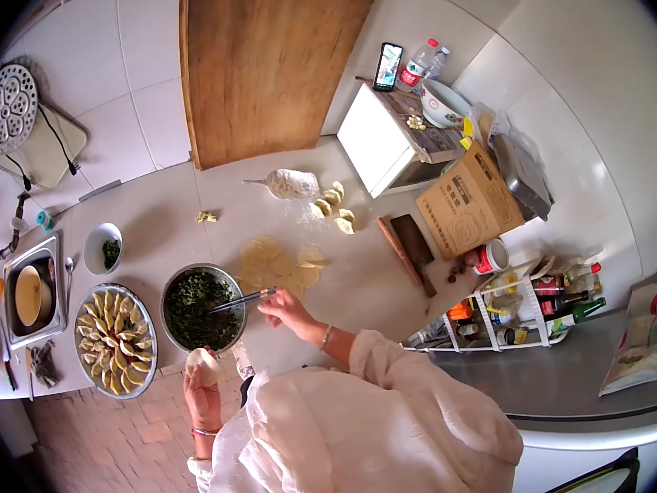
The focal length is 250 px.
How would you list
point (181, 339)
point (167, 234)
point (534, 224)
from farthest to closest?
1. point (534, 224)
2. point (167, 234)
3. point (181, 339)

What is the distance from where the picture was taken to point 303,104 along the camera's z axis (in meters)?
0.650

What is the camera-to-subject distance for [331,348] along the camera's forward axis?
472 millimetres

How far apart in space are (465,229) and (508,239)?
290 mm

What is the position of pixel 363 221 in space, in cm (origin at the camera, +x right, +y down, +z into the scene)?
(11.5, -8.2, 81.7)

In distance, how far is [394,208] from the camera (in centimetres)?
88.4

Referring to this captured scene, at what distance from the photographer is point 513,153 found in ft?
1.744

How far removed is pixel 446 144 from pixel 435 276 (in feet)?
1.480

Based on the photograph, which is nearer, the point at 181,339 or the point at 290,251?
the point at 181,339

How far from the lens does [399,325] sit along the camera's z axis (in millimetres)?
717

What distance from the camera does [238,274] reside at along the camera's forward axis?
0.648 metres

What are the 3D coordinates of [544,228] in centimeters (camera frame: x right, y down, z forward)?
(78.7, -6.9, 67.2)

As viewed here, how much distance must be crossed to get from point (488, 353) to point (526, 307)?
0.256 metres

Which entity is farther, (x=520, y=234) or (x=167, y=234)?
(x=520, y=234)

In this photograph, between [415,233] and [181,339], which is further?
[415,233]

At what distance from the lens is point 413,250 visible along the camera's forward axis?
846 millimetres

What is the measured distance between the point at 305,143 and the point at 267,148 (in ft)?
0.440

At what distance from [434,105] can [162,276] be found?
2.934 ft

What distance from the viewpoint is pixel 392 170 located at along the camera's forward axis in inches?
27.81

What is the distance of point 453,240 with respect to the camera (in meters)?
0.802

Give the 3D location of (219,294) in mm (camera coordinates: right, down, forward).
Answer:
(-284, 124, 608)

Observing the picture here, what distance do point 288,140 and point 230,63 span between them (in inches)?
14.40

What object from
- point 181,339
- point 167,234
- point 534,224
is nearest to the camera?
point 181,339
